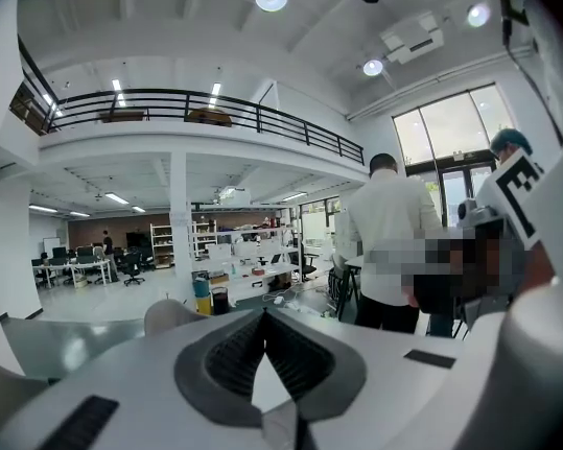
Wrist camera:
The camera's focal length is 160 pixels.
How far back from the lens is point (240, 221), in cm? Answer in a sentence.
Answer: The z-distance from the camera to point (240, 221) is 456.2 centimeters.
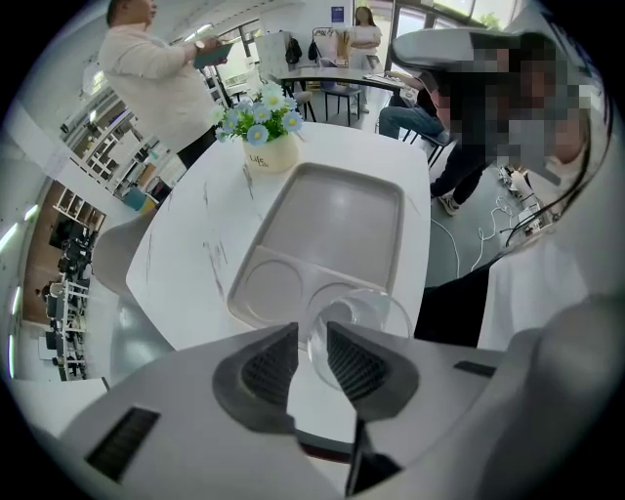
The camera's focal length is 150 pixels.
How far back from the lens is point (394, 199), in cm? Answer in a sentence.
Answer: The z-distance from the camera to point (394, 199) is 25.5 centimeters.
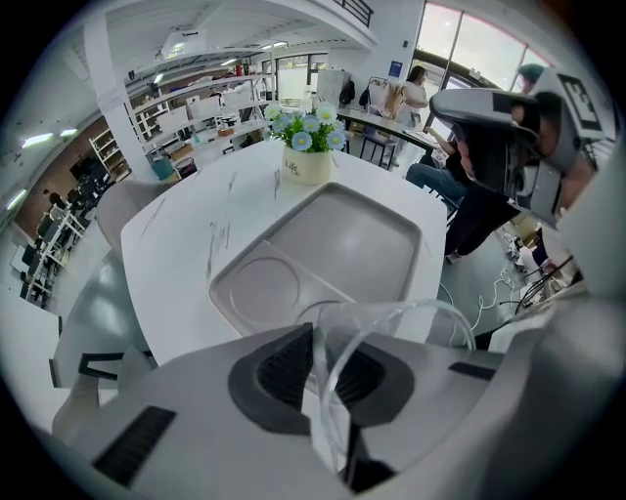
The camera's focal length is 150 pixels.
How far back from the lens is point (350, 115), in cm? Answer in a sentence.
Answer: The z-distance from the camera to point (350, 115) is 111.4 centimeters.
